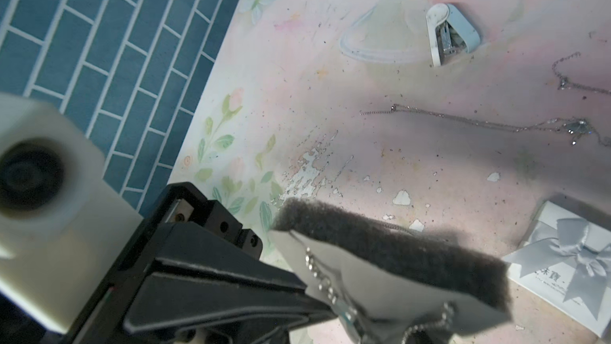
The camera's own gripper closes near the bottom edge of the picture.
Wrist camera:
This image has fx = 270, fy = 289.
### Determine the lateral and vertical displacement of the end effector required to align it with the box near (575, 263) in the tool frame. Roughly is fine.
Right: 191 mm and down: 66 mm

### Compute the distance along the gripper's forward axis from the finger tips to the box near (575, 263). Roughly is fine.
110 mm

